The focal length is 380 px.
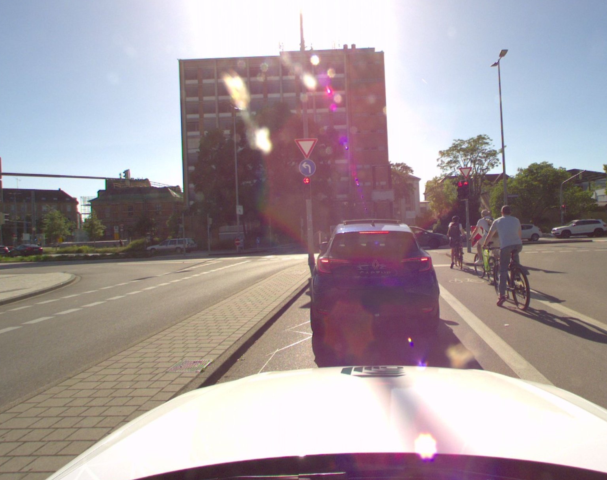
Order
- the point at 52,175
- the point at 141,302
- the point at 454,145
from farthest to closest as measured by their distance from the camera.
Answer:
1. the point at 454,145
2. the point at 52,175
3. the point at 141,302

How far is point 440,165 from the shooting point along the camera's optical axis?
64.4 meters

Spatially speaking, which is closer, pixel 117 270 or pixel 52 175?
pixel 117 270

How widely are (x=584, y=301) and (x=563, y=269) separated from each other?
4766mm

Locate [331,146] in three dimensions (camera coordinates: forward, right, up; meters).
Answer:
(55.33, 4.49, 13.47)

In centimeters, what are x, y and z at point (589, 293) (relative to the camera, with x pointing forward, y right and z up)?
(709, 592, -111)

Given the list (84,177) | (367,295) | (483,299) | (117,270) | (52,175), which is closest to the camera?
(367,295)

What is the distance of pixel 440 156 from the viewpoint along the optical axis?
65159 mm

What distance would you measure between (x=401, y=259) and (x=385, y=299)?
0.55 m

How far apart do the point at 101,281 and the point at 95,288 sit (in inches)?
103

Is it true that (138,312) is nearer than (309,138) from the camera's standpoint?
Yes

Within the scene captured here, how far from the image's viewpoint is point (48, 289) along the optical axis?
524 inches

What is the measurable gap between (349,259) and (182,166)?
84.3 m

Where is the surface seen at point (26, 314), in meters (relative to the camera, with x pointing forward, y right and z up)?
(9.05, -5.56, -1.47)

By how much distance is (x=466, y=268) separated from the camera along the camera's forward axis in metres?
11.7

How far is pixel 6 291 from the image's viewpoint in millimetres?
13622

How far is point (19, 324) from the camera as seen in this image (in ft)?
26.2

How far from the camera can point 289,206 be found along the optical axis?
52207mm

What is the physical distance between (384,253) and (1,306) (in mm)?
10298

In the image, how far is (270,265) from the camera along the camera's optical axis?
16.1 m

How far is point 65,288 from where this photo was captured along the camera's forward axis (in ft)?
45.7

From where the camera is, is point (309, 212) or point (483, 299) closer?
point (483, 299)

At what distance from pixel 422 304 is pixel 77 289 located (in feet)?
38.1
